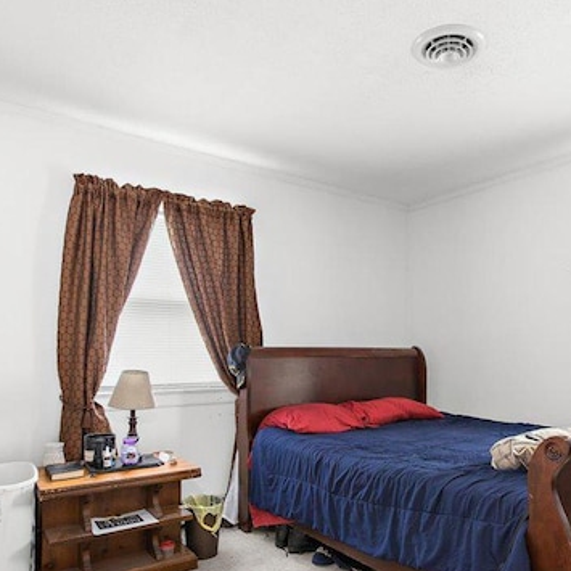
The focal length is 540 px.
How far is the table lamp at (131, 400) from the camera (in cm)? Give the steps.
Opposite edges: (131, 369), (131, 437)
Physical span: about 37.6 cm
Apparent span = 437 - 369 = 68 px
Distance from the camera = focal length * physical span / apparent span = 540 * 37.6 / 68 = 298.6 cm
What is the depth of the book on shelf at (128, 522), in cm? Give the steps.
Opposite edges: (91, 528), (156, 517)
Physical span: about 34.8 cm
Apparent span = sqrt((156 - 91)^2 + (528 - 517)^2) = 66 px
Distance from the camera = focal length * physical span / apparent span = 540 * 34.8 / 66 = 284.7 cm
